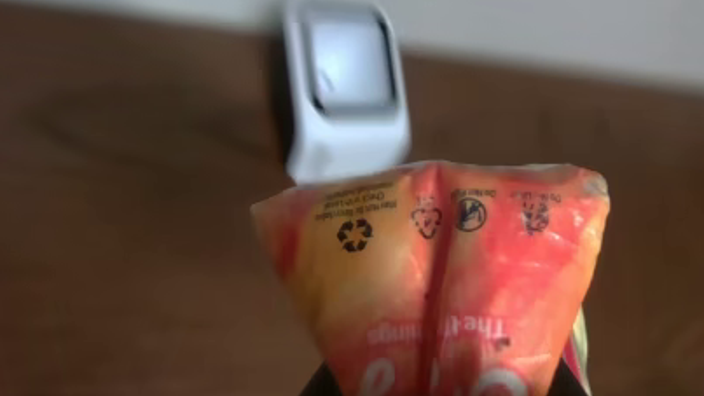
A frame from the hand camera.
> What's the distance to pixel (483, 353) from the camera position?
71 millimeters
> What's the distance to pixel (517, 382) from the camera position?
70 millimeters
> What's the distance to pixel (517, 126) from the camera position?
576 millimeters
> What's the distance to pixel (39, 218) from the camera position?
376 millimeters
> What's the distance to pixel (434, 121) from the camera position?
536 millimeters
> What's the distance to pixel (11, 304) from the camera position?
351 millimeters
